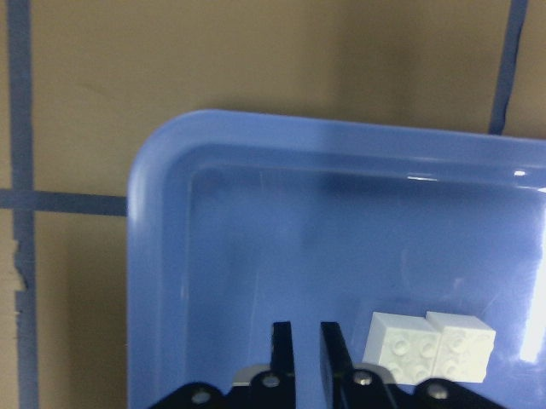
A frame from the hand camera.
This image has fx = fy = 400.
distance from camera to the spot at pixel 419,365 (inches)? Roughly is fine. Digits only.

9

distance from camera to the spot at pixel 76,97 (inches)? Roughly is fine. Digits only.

8

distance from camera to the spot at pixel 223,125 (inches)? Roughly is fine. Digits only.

7

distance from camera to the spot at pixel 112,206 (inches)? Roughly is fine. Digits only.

8

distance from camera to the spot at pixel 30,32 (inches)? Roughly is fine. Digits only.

8

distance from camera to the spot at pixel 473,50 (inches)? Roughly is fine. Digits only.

9

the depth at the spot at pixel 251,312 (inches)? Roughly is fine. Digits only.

9

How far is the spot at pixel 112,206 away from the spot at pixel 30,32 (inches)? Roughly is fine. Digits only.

4

